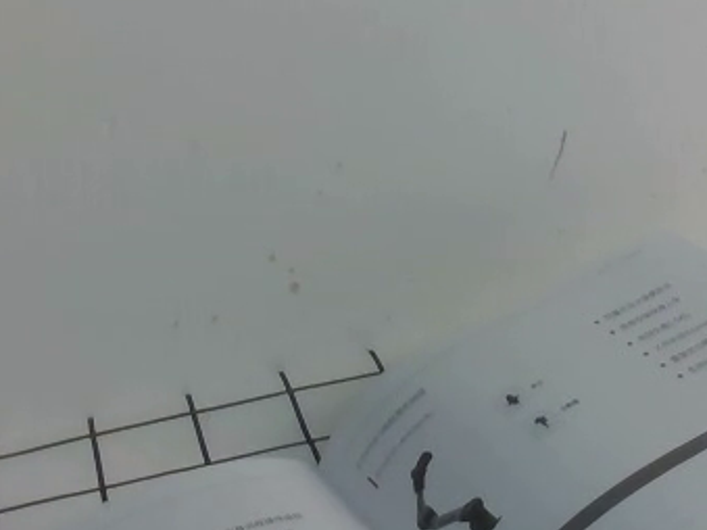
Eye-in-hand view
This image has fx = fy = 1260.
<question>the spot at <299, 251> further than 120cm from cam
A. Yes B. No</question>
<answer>B</answer>
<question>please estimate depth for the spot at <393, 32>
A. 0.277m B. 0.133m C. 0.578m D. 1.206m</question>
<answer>C</answer>
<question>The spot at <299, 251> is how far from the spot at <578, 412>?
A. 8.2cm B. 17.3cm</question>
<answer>B</answer>
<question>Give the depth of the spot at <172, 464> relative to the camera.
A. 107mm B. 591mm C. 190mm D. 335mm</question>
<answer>B</answer>
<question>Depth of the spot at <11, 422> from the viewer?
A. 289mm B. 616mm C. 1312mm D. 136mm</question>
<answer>B</answer>
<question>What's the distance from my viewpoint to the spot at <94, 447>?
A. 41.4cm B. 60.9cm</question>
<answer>B</answer>
